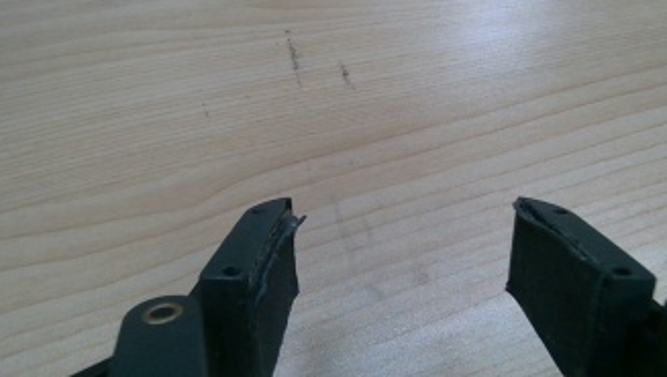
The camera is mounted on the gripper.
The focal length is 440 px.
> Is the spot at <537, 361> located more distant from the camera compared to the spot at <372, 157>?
No.
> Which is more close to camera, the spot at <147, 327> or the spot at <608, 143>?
The spot at <147, 327>.
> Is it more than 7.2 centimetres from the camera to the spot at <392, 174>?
Yes.
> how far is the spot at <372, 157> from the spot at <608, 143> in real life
9.6 centimetres.
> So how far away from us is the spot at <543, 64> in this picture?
19.9 centimetres.
